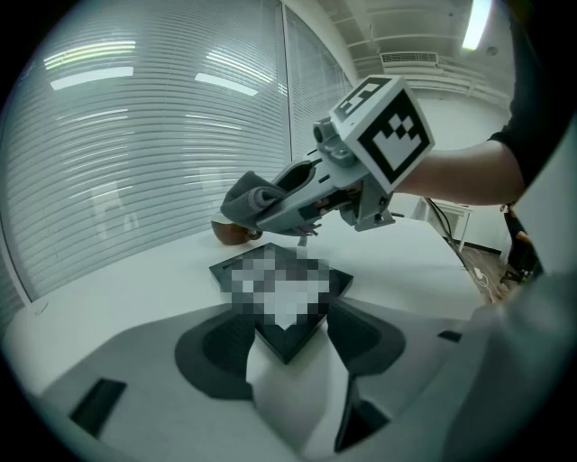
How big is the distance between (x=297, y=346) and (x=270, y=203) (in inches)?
5.15

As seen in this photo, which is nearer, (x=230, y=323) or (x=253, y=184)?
(x=230, y=323)

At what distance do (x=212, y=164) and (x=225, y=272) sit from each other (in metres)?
0.373

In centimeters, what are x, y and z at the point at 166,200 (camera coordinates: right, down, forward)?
(-33.3, -8.2, 30.1)

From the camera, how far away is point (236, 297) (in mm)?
117

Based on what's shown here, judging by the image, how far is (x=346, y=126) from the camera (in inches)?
2.83

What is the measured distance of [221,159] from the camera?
0.397 meters

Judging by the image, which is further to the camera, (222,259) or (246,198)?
(222,259)

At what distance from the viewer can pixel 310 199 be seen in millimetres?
110

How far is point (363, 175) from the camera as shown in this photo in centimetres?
8.5

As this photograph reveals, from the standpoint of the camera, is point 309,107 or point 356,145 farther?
point 309,107

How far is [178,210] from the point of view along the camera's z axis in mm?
335

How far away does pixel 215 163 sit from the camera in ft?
1.270

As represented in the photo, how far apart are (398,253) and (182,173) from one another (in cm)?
57.7

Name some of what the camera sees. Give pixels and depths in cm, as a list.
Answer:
- cloth [244,200]: 12.9 cm

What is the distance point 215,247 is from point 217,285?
135 mm

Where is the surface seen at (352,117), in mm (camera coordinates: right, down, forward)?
(44, -75, 69)

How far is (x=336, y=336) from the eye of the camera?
7.4cm
